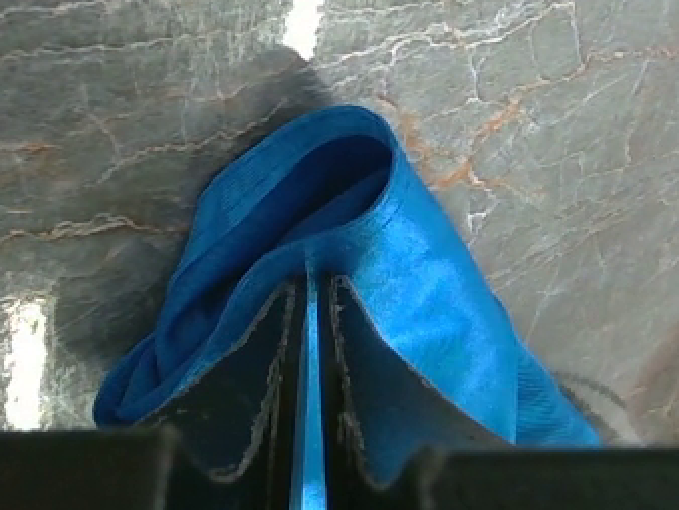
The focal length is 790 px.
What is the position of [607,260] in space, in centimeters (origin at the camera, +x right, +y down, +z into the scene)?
(8.5, 0.1, 25.4)

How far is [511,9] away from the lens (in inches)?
6.20

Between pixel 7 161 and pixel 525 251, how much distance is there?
146 mm

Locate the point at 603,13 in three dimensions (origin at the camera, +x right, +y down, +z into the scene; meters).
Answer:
(0.060, -0.055, 0.176)

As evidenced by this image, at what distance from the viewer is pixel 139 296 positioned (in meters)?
0.148

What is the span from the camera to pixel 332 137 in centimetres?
14.1

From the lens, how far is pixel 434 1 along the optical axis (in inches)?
5.69

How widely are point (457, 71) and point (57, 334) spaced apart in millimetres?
93

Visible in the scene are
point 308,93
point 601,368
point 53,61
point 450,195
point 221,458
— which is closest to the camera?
point 221,458

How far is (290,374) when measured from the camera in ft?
0.364

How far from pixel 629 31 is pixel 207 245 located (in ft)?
0.377

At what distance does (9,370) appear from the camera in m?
0.141

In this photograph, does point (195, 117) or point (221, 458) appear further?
point (195, 117)

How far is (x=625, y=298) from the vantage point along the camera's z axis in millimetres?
281

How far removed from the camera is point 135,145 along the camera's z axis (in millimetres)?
127

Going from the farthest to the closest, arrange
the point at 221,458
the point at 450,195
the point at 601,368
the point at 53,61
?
the point at 601,368, the point at 450,195, the point at 53,61, the point at 221,458

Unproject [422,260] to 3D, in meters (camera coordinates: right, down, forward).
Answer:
(0.017, 0.001, 0.159)

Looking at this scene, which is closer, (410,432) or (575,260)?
(410,432)

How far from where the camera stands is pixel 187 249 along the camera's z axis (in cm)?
14.4

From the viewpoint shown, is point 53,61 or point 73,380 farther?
point 73,380

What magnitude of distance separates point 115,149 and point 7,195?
1.8 cm

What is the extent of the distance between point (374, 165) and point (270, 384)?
6.3cm

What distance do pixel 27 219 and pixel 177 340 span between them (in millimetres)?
36
